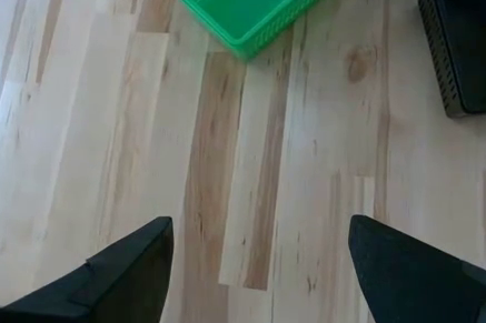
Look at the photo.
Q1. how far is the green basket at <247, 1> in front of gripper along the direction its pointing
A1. 32.6 centimetres.

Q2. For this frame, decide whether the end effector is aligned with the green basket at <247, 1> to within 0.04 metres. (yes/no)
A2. No.

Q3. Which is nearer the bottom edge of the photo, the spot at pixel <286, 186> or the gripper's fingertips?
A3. The gripper's fingertips.

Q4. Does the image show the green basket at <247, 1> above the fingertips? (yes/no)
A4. Yes.

